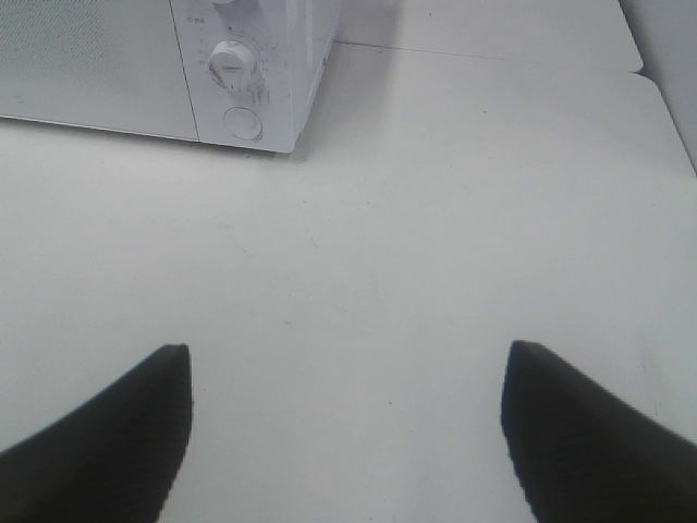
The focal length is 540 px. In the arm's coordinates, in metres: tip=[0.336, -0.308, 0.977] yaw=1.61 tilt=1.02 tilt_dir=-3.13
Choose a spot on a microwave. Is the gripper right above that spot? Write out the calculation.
Microwave: pixel (209, 71)
Spot straight below the gripper: below the picture
Gap right in the picture ≈ -0.101 m
Gap up in the picture ≈ 0.334 m
Picture right, in the arm's axes = (cos(yaw), sin(yaw)) = (cos(1.61), sin(1.61)) = (-0.039, 0.999)
Picture up, in the arm's axes = (-sin(yaw), cos(yaw)) = (-0.999, -0.039)
Move = gap right * picture right + gap up * picture up = -0.101 * (-0.039, 0.999) + 0.334 * (-0.999, -0.039) = (-0.330, -0.114) m
Goal = tip + move = (0.336, -0.308) + (-0.330, -0.114) = (0.006, -0.422) m
Length of the move = sqrt((-0.330)^2 + (-0.114)^2) = 0.349 m
Lined up (within 0.02 m)? 0.349 >= 0.02, so no
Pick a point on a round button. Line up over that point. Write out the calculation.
Round button: pixel (243, 122)
Spot straight below the gripper: below the picture
Gap right in the picture ≈ -0.081 m
Gap up in the picture ≈ 0.344 m
Picture right, in the arm's axes = (cos(yaw), sin(yaw)) = (cos(1.61), sin(1.61)) = (-0.039, 0.999)
Picture up, in the arm's axes = (-sin(yaw), cos(yaw)) = (-0.999, -0.039)
Move = gap right * picture right + gap up * picture up = -0.081 * (-0.039, 0.999) + 0.344 * (-0.999, -0.039) = (-0.340, -0.094) m
Goal = tip + move = (0.336, -0.308) + (-0.340, -0.094) = (-0.004, -0.402) m
Length of the move = sqrt((-0.340)^2 + (-0.094)^2) = 0.353 m
Lined up before the move (within 0.02 m)? 0.353 >= 0.02, so no
